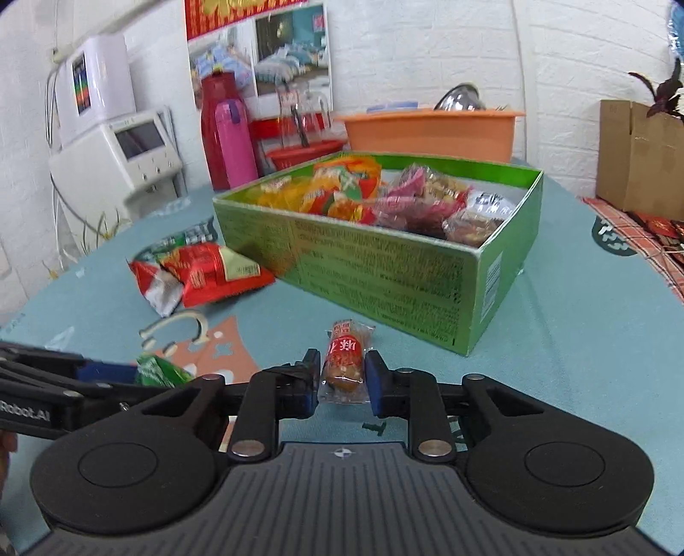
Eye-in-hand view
camera to pixel x=460, y=161 distance pls
Tell me briefly.
Relative to the camera, pixel x=460, y=161 sits at a depth of 12.6 in.
depth from camera for the small red snack at pixel x=345, y=359
Tell me briefly.
Measured from the camera, the small red snack at pixel x=345, y=359 is 5.0 in away.
For this image, determine the depth of pixel x=400, y=221. Tell me briefly.
In this image, the depth of pixel x=400, y=221 is roughly 7.7 in.
5 in — is pixel x=514, y=217 closer than that to the camera? Yes or no?
no
Along the viewing direction, how far away is pixel x=425, y=226? Tell me briefly.
Pixel x=425, y=226 is at a depth of 7.7 in.
Is pixel x=477, y=175 more in the foreground than pixel x=255, y=421? Yes or no?
no
Looking at this photo, what's the depth of pixel x=224, y=63? Tell me briefly.
Pixel x=224, y=63 has a depth from the camera of 25.2 in.
